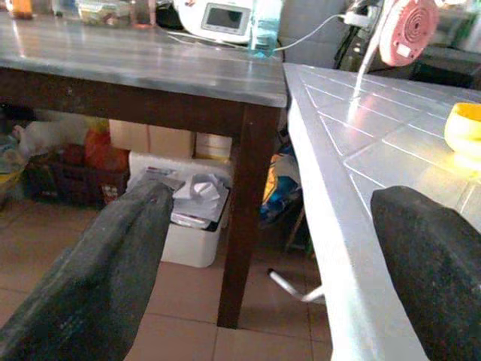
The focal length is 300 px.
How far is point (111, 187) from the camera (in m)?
1.204
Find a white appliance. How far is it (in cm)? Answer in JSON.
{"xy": [221, 20], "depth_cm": 81.8}
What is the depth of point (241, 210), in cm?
64.0
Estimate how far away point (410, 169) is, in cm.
31.6
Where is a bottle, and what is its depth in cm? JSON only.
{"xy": [266, 14], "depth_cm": 71.6}
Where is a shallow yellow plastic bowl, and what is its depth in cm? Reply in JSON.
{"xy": [463, 125], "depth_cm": 30.0}
